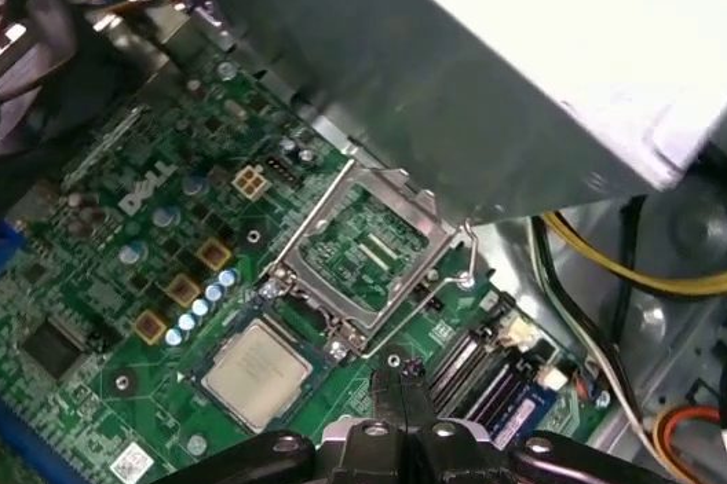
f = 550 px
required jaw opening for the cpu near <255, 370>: 0.034m
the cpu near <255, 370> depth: 0.209m
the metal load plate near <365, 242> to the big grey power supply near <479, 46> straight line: 0.143m
